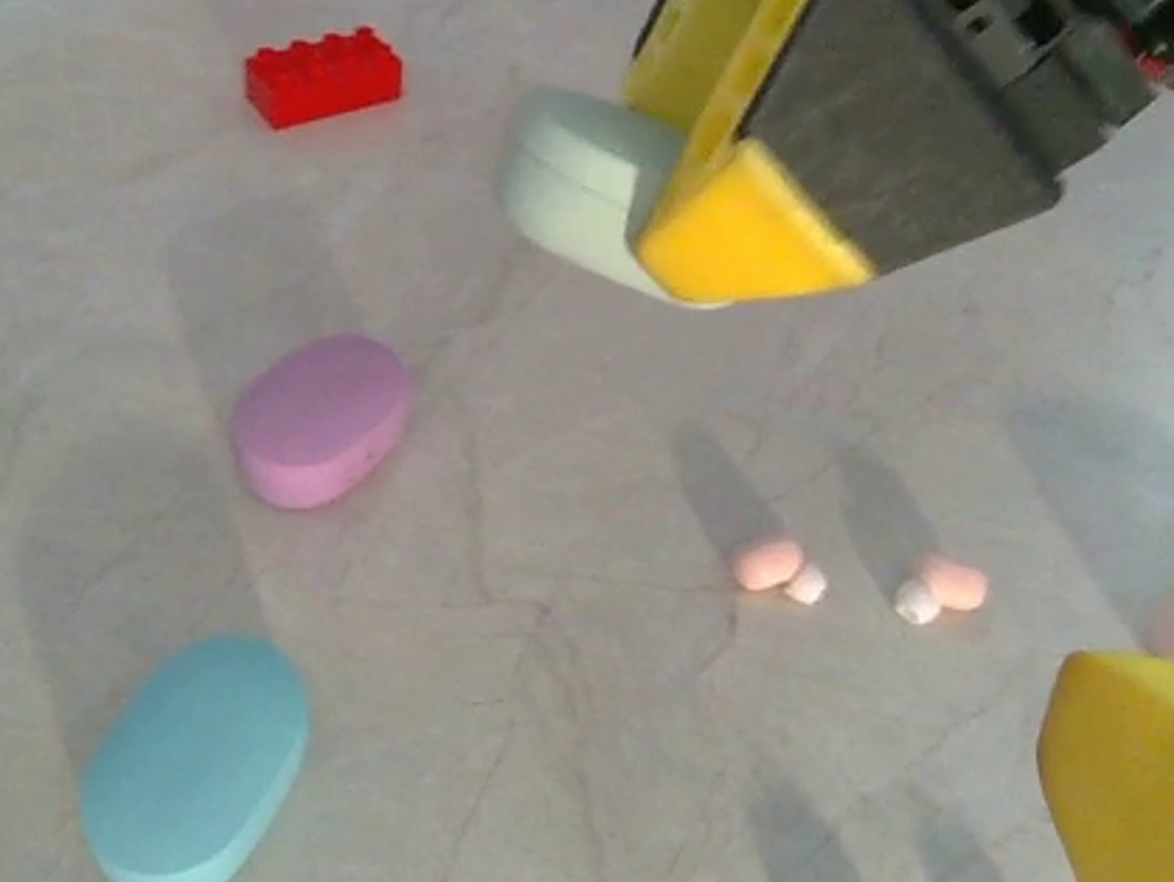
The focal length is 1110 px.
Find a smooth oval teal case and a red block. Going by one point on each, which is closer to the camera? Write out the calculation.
Smooth oval teal case: at (189, 776), depth ≈ 24.4 cm
Red block: at (313, 80), depth ≈ 47.2 cm
Compare the depths: 24.4 < 47.2
Closer: smooth oval teal case
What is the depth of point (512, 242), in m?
0.433
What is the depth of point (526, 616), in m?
0.311
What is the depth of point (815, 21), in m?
0.173
